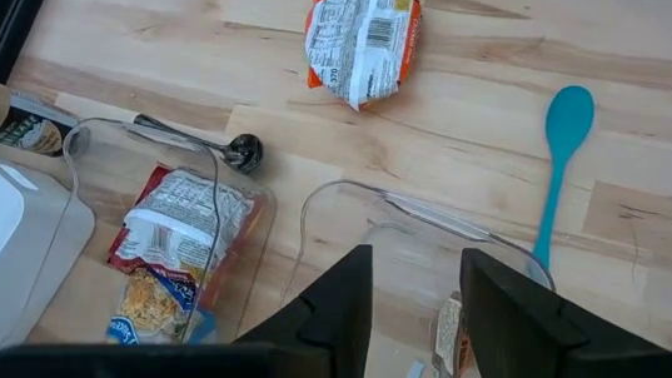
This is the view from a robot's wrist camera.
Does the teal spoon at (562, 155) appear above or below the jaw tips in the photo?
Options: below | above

above

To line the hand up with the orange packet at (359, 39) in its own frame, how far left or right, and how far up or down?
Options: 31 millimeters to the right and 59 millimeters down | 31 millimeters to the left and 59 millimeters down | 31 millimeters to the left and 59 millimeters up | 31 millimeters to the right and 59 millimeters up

31 millimeters to the left and 59 millimeters up

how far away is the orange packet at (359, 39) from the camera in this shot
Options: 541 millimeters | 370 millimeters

370 millimeters

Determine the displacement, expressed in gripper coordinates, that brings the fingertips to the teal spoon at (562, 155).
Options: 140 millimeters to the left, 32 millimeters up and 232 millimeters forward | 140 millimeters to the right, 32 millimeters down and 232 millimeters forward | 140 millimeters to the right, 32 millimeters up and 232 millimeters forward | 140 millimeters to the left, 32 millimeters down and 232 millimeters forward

140 millimeters to the right, 32 millimeters down and 232 millimeters forward

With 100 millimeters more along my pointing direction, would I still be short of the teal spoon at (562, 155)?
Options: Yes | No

Yes

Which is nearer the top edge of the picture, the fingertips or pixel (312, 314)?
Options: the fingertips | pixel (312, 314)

the fingertips

